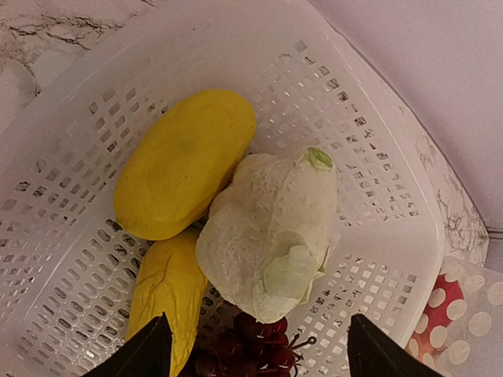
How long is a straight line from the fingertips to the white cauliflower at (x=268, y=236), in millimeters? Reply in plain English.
The white cauliflower at (x=268, y=236) lies roughly 45 millimeters from the fingertips.

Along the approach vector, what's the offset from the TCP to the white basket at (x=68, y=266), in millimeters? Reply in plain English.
To be level with the white basket at (x=68, y=266), the gripper must still advance 54 millimeters.

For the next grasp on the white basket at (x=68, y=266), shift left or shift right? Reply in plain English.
Compared with the jaws, the white basket at (x=68, y=266) is off to the left.

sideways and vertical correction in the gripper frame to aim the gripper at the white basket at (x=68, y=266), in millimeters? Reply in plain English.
The alignment correction needed for the white basket at (x=68, y=266) in the end effector's frame is 136 millimeters to the left and 24 millimeters down.

